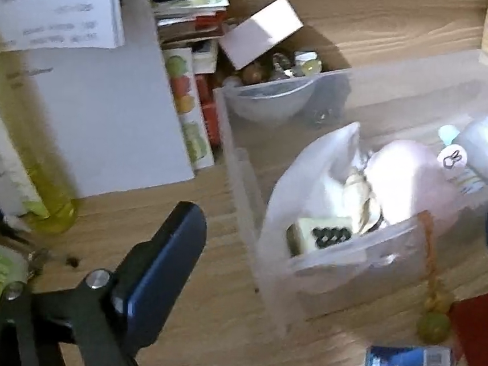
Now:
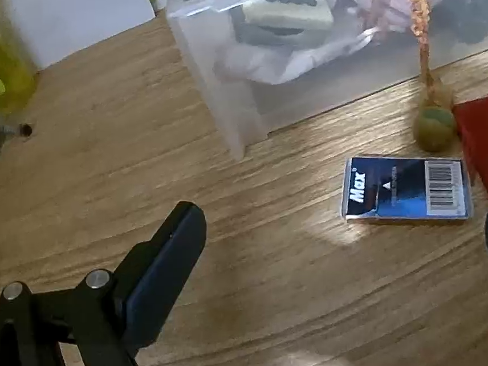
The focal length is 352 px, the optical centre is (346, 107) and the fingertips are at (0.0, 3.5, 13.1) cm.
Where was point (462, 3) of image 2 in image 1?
[466, 222]
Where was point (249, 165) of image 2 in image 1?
[291, 342]
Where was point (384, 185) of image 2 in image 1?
out of view
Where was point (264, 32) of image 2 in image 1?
[318, 271]
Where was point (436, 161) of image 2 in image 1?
[432, 349]
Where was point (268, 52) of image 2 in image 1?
[316, 278]
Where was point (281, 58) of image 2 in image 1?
[325, 279]
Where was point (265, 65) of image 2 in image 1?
[312, 285]
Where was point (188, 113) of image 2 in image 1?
[237, 290]
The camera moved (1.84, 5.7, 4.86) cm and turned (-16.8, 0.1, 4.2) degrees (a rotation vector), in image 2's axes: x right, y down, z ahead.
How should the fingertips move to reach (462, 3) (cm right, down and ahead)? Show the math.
In image 1: (466, 222)
Lens distortion: too large to triangulate
Depth ≈ 15.1 cm
Right of the camera ≈ 5.3 cm
Down from the camera ≈ -4.8 cm
From the fingertips = (right, down, depth) − fingertips = (5.3, -4.8, 15.1) − (0.0, 3.5, 13.1) = (5.3, -8.3, 2.0) cm
Between the fingers? no
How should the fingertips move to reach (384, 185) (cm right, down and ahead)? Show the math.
In image 1: out of view, so can't triangulate
Depth ≈ 13.2 cm
Right of the camera = (x − centre x) × depth ÷ focal length = (384 − 346) × 13.2 ÷ 352 = 1.4 cm
Down from the camera = (y − centre y) × depth ÷ focal length = (185 − 107) × 13.2 ÷ 352 = 2.9 cm
From the fingertips = (right, down, depth) − fingertips = (1.4, 2.9, 13.2) − (0.0, 3.5, 13.1) = (1.4, -0.6, 0.1) cm
Between the fingers? yes
